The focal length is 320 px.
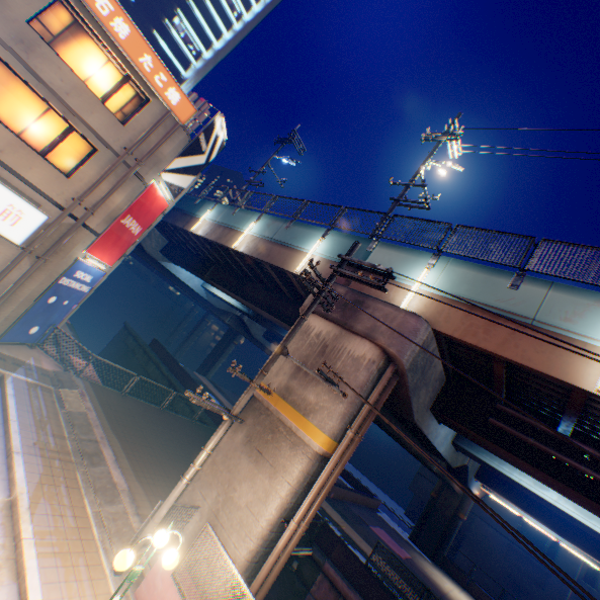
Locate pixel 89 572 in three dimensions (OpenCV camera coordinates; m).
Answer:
(-4.48, 5.81, 7.08)

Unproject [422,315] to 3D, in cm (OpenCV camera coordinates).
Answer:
(379, 47, 992)

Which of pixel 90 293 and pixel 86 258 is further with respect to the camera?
pixel 90 293

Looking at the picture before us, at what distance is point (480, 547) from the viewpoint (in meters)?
36.6

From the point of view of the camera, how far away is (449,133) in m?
14.6

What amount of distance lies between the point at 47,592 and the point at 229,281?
55.7 feet

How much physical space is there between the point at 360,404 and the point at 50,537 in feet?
25.2

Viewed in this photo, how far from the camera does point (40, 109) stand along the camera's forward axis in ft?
38.5

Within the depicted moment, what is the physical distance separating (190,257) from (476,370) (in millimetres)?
22078

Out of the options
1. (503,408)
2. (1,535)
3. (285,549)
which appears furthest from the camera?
(503,408)

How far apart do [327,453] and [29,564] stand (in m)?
6.48

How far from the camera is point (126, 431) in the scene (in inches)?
524

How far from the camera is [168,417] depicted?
1784 centimetres

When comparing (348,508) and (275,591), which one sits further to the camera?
(348,508)

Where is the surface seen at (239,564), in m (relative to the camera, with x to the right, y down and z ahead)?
(-1.47, 6.45, 8.03)

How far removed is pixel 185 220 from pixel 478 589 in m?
38.1

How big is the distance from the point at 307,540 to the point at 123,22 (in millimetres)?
22840

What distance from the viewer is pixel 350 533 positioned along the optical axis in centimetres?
2072

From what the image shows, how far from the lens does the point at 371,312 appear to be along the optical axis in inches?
388

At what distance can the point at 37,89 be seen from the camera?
36.4ft

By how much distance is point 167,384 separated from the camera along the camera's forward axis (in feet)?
87.4

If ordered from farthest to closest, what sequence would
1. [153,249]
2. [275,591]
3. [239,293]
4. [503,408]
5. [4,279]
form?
[153,249]
[239,293]
[275,591]
[4,279]
[503,408]
